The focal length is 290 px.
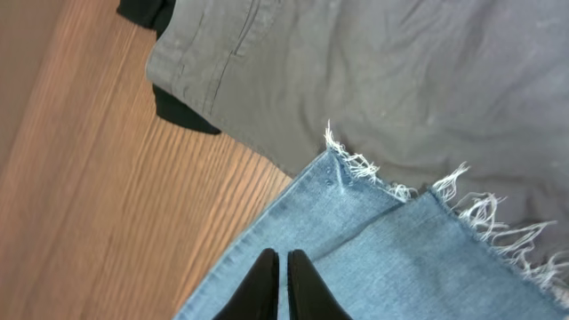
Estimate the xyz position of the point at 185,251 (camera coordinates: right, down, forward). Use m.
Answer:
(-0.104, 0.100, 0.311)

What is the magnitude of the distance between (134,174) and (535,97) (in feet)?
1.257

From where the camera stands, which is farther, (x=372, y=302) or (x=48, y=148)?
(x=48, y=148)

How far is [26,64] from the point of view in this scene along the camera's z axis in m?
0.425

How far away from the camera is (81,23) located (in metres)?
0.413

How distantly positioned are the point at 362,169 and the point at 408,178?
0.111ft

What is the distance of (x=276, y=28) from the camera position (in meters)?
0.260

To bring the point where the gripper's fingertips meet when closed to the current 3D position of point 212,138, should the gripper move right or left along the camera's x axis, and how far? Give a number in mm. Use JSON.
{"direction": "left", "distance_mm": 75}

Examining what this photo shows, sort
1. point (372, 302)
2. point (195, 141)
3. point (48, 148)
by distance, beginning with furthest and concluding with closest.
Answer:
point (48, 148) > point (195, 141) > point (372, 302)

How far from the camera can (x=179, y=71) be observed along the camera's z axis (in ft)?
0.987

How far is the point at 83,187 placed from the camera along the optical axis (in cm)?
37.9

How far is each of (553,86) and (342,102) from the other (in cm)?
13.1

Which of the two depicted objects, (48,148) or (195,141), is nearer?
(195,141)

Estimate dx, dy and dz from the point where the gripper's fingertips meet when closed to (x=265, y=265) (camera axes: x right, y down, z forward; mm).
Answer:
(-4, -6, -17)

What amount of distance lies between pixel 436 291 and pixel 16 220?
549mm

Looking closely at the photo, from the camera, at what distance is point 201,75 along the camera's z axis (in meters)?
0.292

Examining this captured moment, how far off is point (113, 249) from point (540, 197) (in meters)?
0.415

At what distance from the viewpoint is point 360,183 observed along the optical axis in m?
0.227

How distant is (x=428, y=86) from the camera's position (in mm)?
203

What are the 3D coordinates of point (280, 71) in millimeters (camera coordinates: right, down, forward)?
(-1, -77, 256)

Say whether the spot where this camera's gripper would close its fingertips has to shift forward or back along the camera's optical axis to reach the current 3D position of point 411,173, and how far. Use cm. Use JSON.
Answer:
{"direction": "forward", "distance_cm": 11.7}

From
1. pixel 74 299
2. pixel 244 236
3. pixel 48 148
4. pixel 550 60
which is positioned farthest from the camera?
pixel 48 148

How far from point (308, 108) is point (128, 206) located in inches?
9.95

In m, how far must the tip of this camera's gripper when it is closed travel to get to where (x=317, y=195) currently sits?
0.153

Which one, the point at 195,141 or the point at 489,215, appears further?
the point at 195,141

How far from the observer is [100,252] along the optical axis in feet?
1.168

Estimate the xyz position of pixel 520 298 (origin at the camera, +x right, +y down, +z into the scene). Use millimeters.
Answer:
(161, 94, 193)
